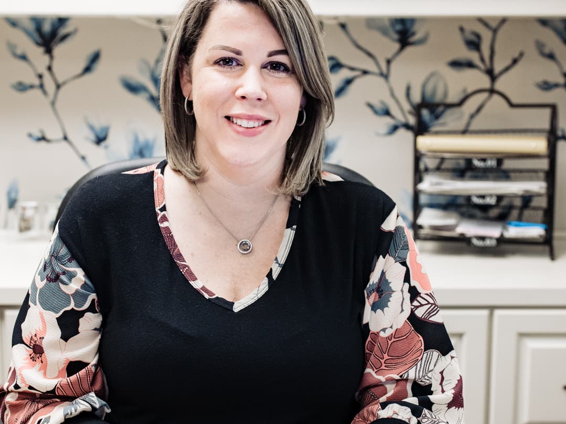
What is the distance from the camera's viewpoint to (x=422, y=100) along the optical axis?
7.95ft

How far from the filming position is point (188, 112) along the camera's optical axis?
52.0 inches

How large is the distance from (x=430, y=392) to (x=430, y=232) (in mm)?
1065

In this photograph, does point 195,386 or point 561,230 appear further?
point 561,230

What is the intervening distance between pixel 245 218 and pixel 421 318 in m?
0.30

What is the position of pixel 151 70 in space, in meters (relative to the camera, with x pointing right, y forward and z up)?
(-0.37, 2.37, 0.40)

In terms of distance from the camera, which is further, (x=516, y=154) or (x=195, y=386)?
(x=516, y=154)

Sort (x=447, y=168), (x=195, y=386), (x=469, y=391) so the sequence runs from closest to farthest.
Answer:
(x=195, y=386)
(x=469, y=391)
(x=447, y=168)

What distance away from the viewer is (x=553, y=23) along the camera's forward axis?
240cm

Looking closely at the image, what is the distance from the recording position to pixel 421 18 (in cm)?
239

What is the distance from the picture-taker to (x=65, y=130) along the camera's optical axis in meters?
2.39

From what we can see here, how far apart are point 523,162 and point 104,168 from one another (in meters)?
1.33

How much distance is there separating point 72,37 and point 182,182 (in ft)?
4.01

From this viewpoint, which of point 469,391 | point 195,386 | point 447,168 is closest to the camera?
point 195,386

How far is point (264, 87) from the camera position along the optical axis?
47.3 inches

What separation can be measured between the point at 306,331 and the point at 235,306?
11 cm

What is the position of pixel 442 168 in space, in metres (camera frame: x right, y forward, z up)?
(0.45, 2.39, 0.12)

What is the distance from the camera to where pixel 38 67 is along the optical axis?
236cm

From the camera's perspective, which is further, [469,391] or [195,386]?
[469,391]

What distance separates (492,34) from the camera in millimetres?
2401

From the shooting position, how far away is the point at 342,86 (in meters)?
2.42

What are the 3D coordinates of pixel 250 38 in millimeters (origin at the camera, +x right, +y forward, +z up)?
(-46, 1201, 247)

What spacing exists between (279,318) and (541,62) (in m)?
1.54
